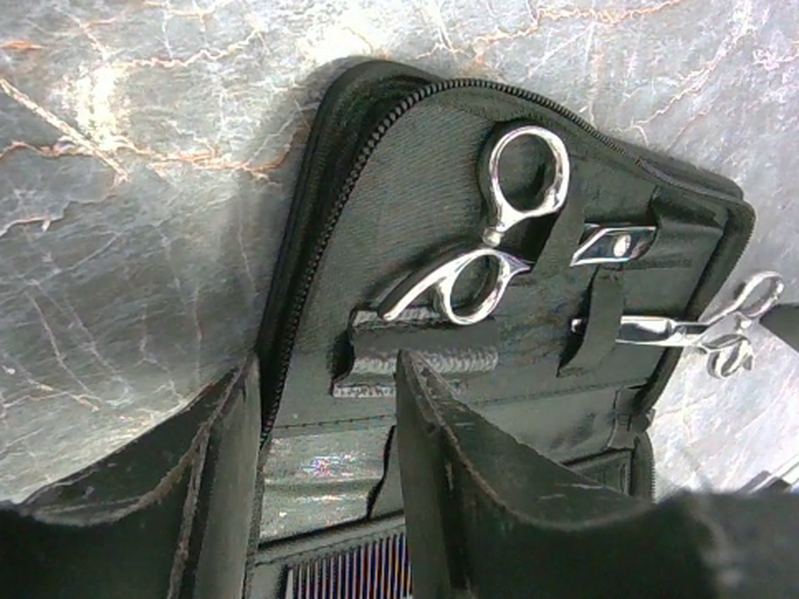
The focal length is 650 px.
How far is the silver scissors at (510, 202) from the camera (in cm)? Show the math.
Physical size ≈ 5.4 cm
Opposite edges: (440, 311), (555, 135)
Size in the image = √((555 - 440)² + (311 - 135)²) = 210 px
Depth = focal length × physical size / size in the image = 650 × 5.4 / 210 = 16.7 cm
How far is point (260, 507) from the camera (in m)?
0.166
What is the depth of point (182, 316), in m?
0.139
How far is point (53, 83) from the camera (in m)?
0.108
